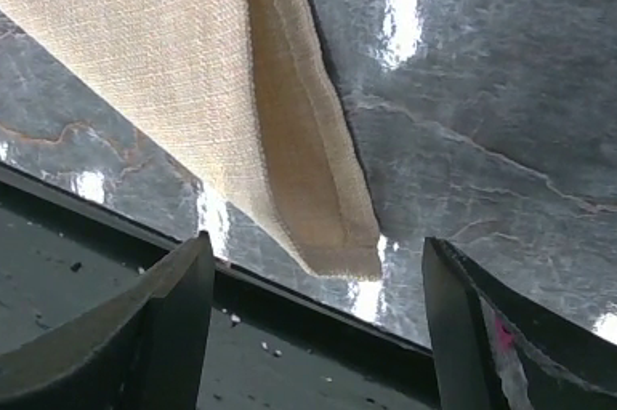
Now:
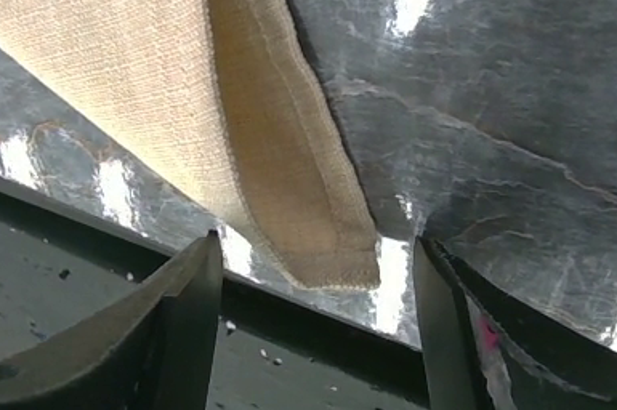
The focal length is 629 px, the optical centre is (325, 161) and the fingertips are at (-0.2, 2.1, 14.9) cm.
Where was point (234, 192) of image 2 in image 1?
[262, 187]
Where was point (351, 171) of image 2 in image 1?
[361, 175]
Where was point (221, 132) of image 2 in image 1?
[255, 133]
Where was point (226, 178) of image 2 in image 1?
[256, 173]
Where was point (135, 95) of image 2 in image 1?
[176, 98]
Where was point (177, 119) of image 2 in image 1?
[214, 120]
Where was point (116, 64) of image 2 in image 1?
[159, 71]
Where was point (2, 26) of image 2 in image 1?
[54, 32]
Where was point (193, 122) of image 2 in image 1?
[229, 124]
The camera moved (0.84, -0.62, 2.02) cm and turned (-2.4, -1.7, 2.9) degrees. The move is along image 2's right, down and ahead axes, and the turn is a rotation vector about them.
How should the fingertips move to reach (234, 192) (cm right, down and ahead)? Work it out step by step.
In image 1: (262, 187)
Lens distortion: small
With the camera's turn undone = (262, 187) rotated by (2.4, 1.7, -2.9) degrees = (282, 163)
Disparity in x = 282 - 234 = 48 px
Pixels from centre = 282 - 325 = -43 px
Depth = (focal length * move right - pixels from centre * move ahead) / disparity = (629 * 0.84 - (-43) * 2.02) / 48 = (528.36 - (-86.86)) / 48 = 615.22 / 48 = 12.8 cm
Right of the camera = (x - centre x) * depth / focal length = (234 - 325) * 12.8 / 629 = -1.9 cm
Down from the camera = (y - centre y) * depth / focal length = (192 - 161) * 12.8 / 629 = 0.6 cm
From the fingertips = (right, down, depth) - fingertips = (-1.9, 0.6, 12.8) - (-0.2, 2.1, 14.9) = (-1.7, -1.5, -2.1) cm
Between the fingers? no
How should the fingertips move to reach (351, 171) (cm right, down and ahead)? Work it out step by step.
In image 1: (361, 175)
Lens distortion: small
With the camera's turn undone = (361, 175) rotated by (2.4, 1.7, -2.9) degrees = (380, 146)
Disparity in x = 380 - 351 = 29 px
Pixels from centre = 380 - 325 = 55 px
Depth = (focal length * move right - pixels from centre * move ahead) / disparity = (629 * 0.84 - 55 * 2.02) / 29 = (528.36 - 111.1) / 29 = 417.26 / 29 = 14.4 cm
Right of the camera = (x - centre x) * depth / focal length = (351 - 325) * 14.4 / 629 = 0.6 cm
Down from the camera = (y - centre y) * depth / focal length = (171 - 161) * 14.4 / 629 = 0.2 cm
From the fingertips = (right, down, depth) - fingertips = (0.6, 0.2, 14.4) - (-0.2, 2.1, 14.9) = (0.8, -1.9, -0.5) cm
Between the fingers? maybe
